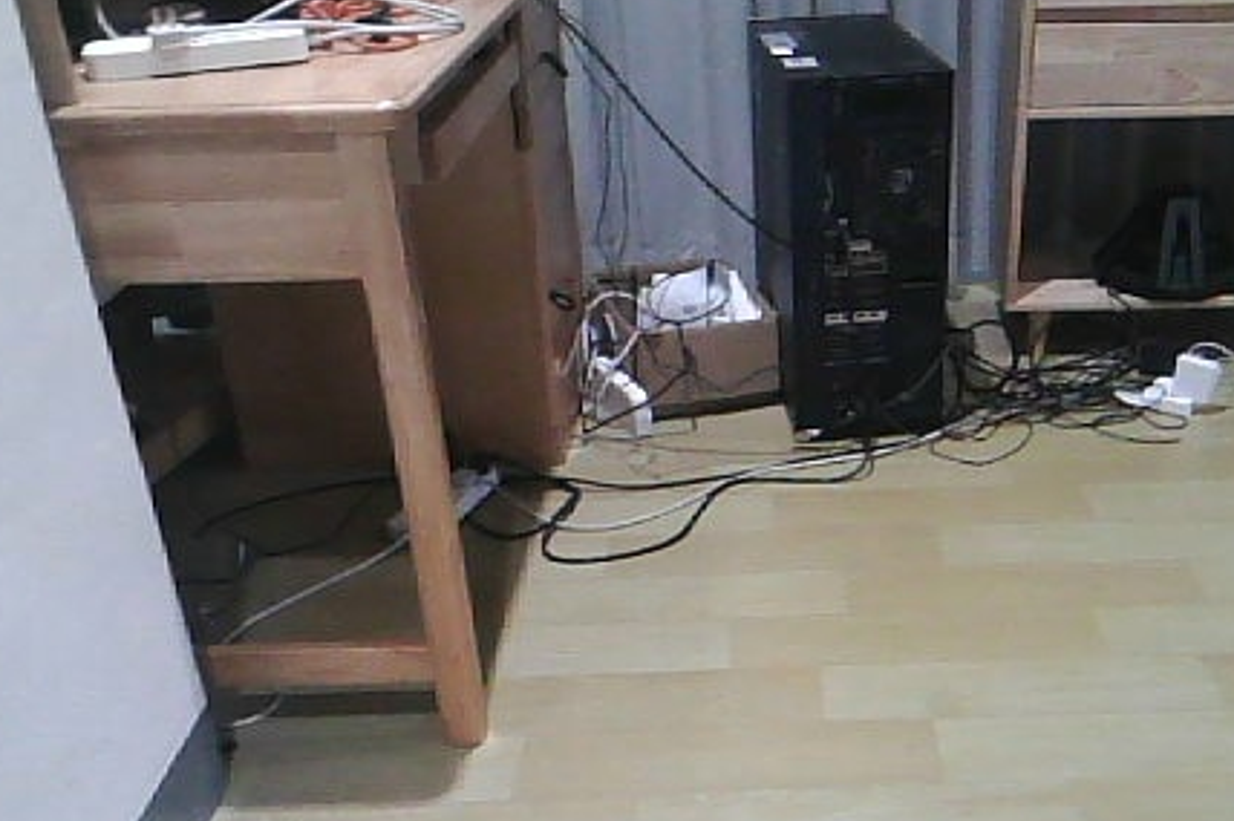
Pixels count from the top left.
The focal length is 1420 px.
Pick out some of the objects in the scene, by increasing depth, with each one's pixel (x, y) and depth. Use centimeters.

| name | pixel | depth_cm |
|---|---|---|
| small white object | [171, 50] | 142.7 |
| black computer tower | [851, 113] | 212.8 |
| small white object | [1197, 378] | 245.3 |
| white power adapter | [615, 396] | 245.6 |
| cardboard box | [713, 367] | 246.8 |

